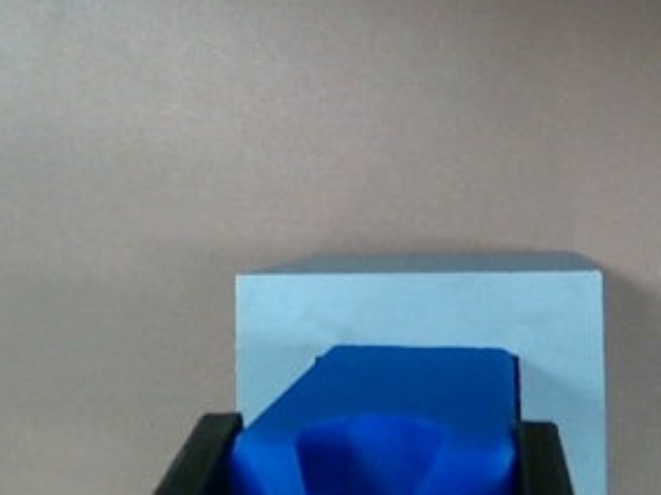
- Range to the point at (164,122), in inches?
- ~12.3 inches
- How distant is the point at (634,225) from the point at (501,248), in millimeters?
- ~44 millimeters
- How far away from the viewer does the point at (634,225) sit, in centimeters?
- ~28.4 centimeters
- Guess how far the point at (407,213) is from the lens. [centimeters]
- ~29.8 centimeters
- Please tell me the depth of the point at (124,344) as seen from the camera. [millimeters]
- ~320 millimeters
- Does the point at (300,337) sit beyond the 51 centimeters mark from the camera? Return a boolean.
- false
